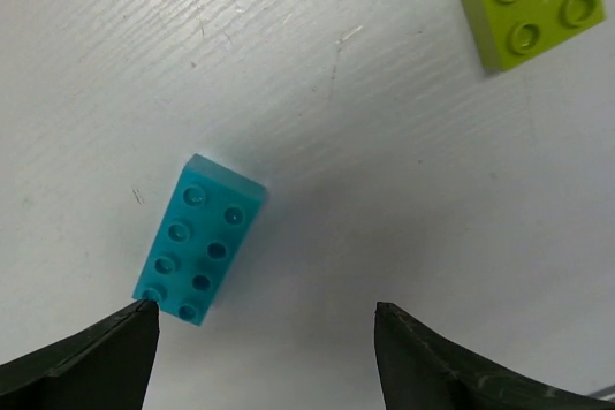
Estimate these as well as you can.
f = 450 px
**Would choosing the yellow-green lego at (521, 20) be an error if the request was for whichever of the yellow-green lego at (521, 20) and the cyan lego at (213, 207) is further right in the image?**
No.

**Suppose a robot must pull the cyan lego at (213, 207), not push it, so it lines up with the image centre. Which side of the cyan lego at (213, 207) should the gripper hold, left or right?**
Right.

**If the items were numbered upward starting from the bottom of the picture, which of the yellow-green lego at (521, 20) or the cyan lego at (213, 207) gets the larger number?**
The yellow-green lego.

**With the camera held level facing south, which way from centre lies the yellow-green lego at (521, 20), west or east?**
West.

